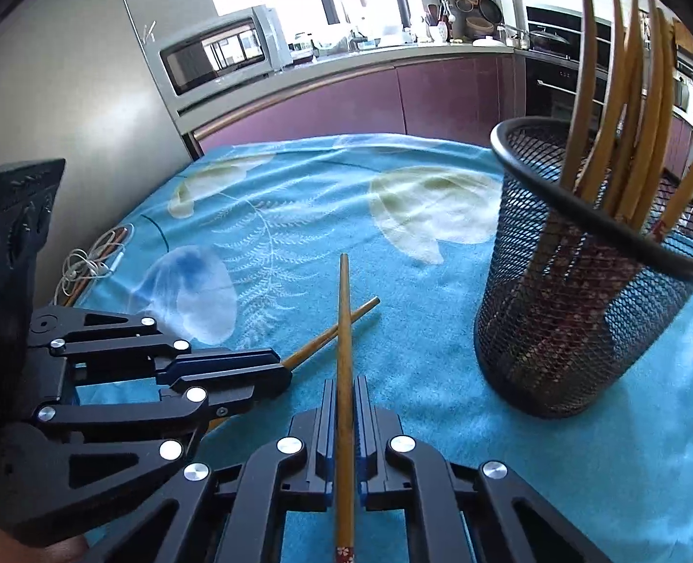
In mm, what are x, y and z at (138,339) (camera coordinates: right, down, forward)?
(-97, 24, 113)

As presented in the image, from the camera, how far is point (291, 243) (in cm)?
22.0

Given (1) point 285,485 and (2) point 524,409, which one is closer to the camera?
(1) point 285,485

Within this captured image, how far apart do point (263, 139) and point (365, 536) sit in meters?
0.78

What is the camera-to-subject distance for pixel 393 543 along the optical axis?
81 mm

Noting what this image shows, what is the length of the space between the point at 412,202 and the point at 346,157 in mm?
111

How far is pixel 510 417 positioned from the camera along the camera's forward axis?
0.11 metres

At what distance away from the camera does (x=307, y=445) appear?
0.08m

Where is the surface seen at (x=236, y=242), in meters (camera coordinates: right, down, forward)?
(-0.092, -0.034, 0.239)

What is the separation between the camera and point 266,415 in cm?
13.1

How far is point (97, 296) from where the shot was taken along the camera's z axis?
248mm

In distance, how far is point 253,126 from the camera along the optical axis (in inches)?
25.13

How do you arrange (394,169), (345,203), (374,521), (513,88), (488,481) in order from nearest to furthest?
(488,481) → (374,521) → (345,203) → (394,169) → (513,88)

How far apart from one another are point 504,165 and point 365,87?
3.121ft

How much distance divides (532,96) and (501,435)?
2346 mm

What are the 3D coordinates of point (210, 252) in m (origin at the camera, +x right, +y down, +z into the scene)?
(-0.116, -0.028, 0.238)

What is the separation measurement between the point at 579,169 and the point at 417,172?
18.2 centimetres

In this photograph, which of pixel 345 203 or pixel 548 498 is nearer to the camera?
pixel 548 498

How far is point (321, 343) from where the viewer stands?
148 millimetres

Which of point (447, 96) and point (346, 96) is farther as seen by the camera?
point (447, 96)

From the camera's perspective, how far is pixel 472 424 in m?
0.11

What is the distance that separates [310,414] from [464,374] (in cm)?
7.5

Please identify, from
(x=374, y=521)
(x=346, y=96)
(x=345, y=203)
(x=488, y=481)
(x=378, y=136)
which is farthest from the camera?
(x=346, y=96)
